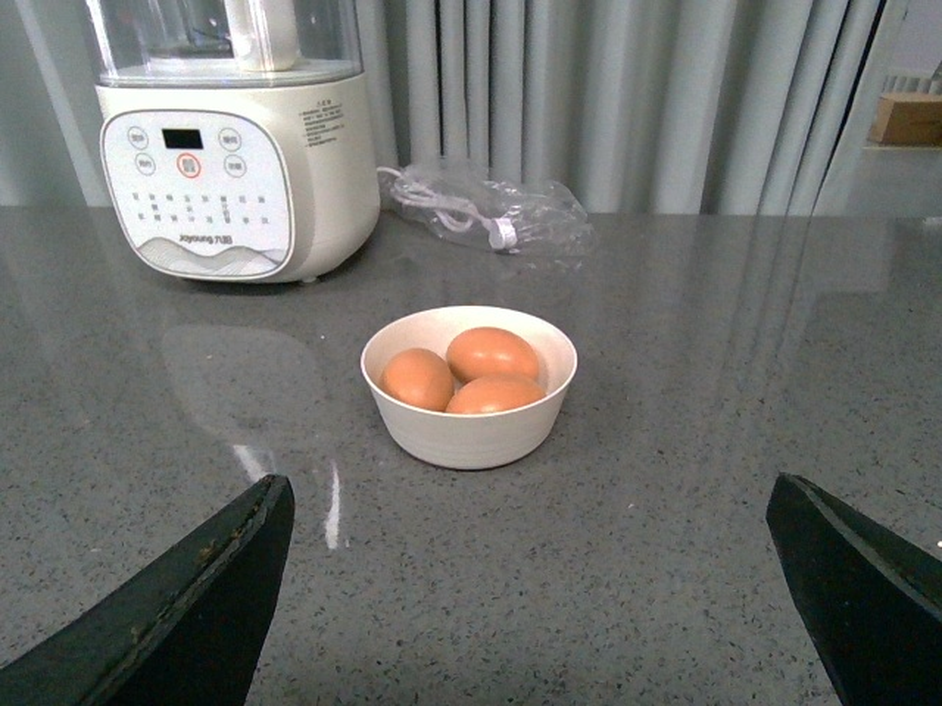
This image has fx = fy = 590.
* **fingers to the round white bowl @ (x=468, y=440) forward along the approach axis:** 0.153 meters.
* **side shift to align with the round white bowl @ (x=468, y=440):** 0.011 meters to the left.
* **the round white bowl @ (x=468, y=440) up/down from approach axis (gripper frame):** 0.108 meters down.
